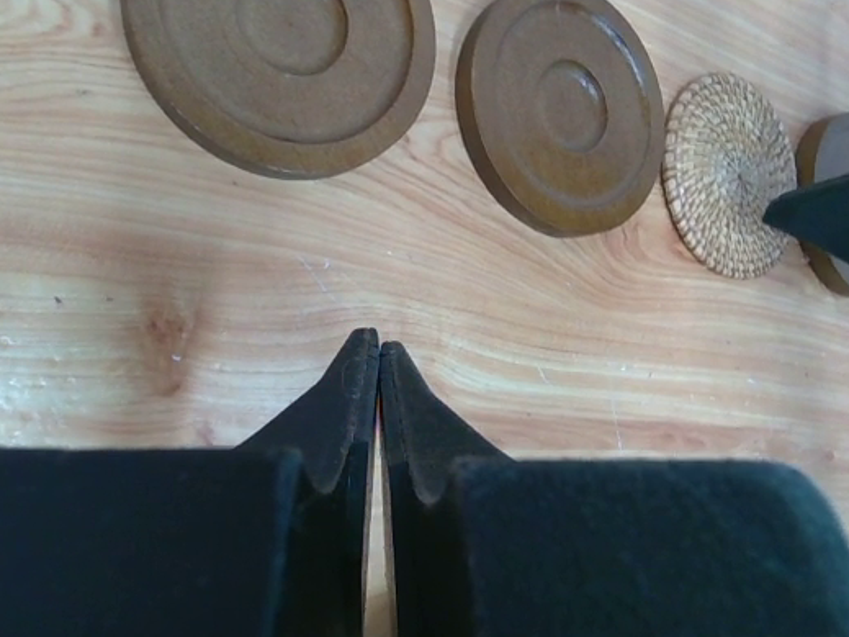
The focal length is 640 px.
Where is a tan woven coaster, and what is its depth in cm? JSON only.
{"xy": [727, 167], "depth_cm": 32.3}
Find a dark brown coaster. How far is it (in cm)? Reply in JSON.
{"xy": [280, 28], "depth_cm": 21.7}
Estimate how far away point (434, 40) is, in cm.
23.9
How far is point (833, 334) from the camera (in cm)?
36.7
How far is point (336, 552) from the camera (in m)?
0.052
